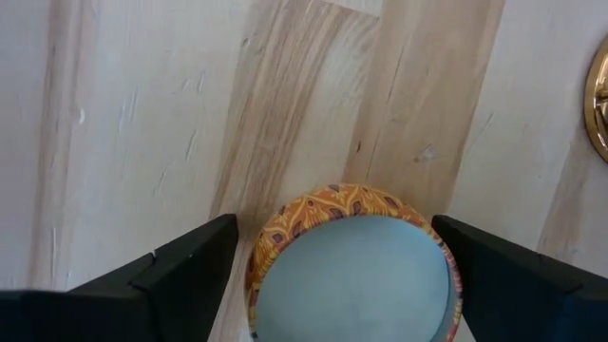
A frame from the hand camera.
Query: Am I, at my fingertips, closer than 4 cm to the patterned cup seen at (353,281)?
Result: yep
